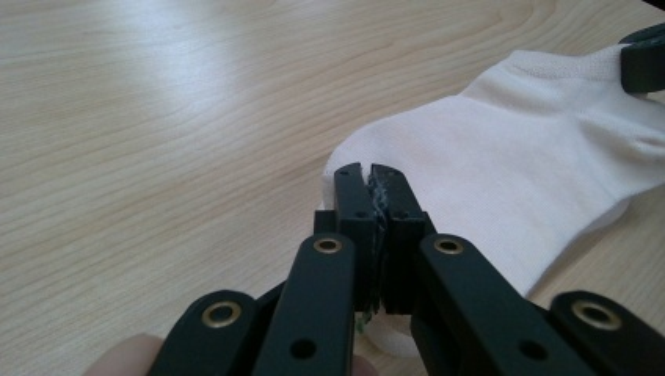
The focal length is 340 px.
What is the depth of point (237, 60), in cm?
22.3
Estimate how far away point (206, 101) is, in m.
0.197
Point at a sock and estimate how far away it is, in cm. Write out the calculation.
Location: (527, 155)
Endpoints: (452, 97), (560, 249)
Apparent size = sqrt((560 - 452)^2 + (249 - 97)^2) = 186 px
Actual size: about 8.3 cm
Depth = focal length * actual size / apparent size = 340 * 8.3 / 186 = 15.2 cm
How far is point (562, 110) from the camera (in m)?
0.162
